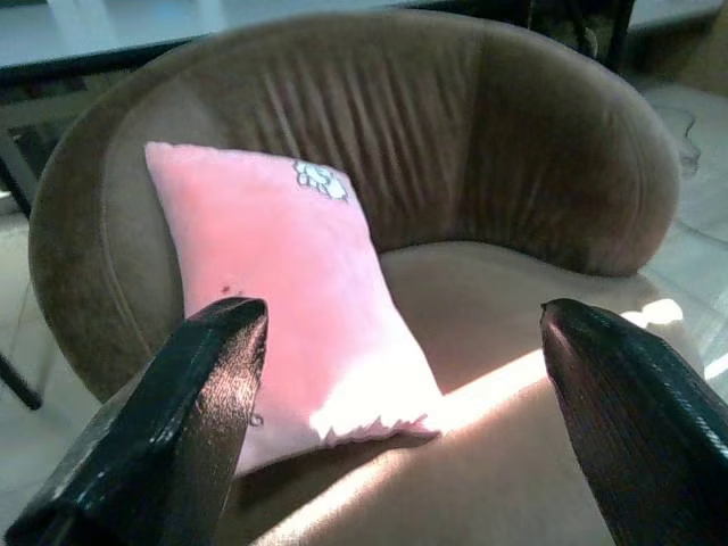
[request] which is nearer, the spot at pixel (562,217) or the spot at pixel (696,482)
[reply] spot at pixel (696,482)
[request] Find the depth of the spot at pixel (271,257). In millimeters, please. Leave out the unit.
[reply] 481
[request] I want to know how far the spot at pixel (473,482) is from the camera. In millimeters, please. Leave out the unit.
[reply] 490
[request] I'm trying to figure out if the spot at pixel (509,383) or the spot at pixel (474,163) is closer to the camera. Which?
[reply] spot at pixel (509,383)
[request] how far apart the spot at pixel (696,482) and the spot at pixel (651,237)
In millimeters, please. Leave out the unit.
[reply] 755
